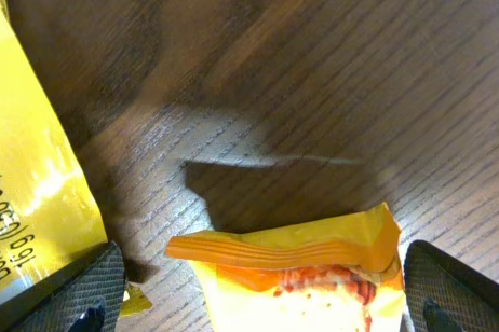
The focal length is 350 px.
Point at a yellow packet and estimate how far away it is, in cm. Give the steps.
Location: (301, 278)
Edges: (205, 297), (399, 267)
Apparent size = √((399 - 205)² + (297 - 267)²) = 196 px
Physical size ≈ 4.9 cm
Depth = focal length × physical size / apparent size = 350 × 4.9 / 196 = 8.8 cm
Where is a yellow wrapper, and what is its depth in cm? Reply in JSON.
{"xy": [9, 219], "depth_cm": 7.5}
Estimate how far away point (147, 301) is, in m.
0.111
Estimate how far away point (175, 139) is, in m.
0.101
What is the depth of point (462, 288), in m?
0.067
